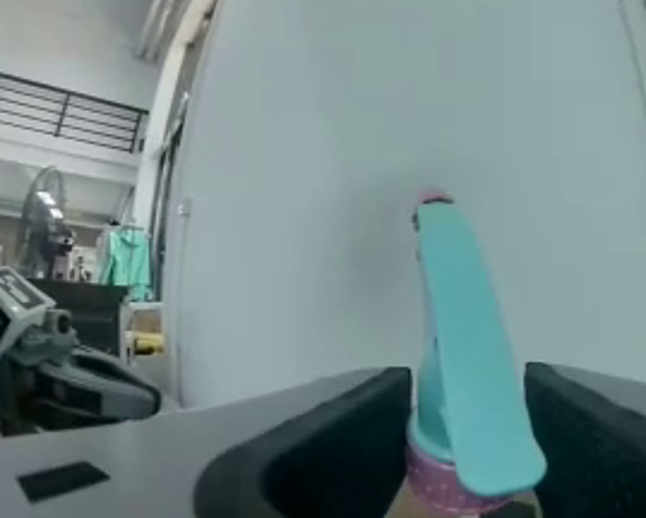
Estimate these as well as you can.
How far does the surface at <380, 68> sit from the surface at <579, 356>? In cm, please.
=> 56.6
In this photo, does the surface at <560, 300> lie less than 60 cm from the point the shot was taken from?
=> Yep.
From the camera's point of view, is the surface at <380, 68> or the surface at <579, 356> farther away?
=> surface at <380, 68>
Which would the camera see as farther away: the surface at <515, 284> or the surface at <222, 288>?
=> surface at <222, 288>
